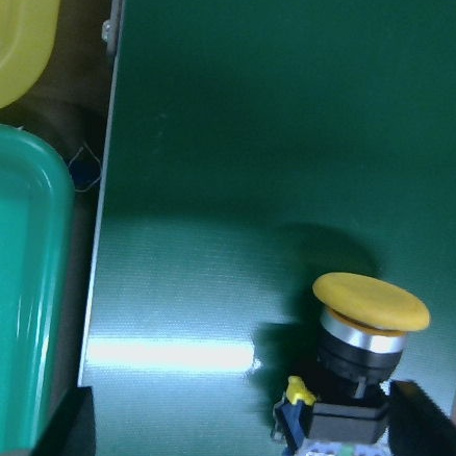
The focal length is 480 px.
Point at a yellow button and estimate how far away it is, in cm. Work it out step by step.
Pixel: (370, 301)
Opposite edges: (315, 283), (429, 321)
Size in pixels = √((429 - 315)² + (321 - 283)²) = 120 px
Real size ≈ 3.8 cm
Distance = focal length × real size / size in pixels = 480 × 3.8 / 120 = 15.2 cm
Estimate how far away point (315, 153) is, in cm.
16.9
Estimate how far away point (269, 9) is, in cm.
15.8
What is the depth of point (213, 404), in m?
0.180
